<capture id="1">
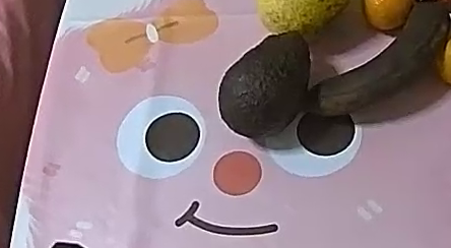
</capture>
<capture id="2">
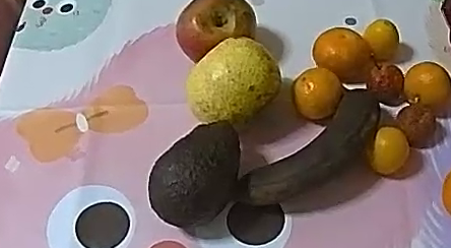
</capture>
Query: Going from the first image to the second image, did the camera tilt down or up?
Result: up
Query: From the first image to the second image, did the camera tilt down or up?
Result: up
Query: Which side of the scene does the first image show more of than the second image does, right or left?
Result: left
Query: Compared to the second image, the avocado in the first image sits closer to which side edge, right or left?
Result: right
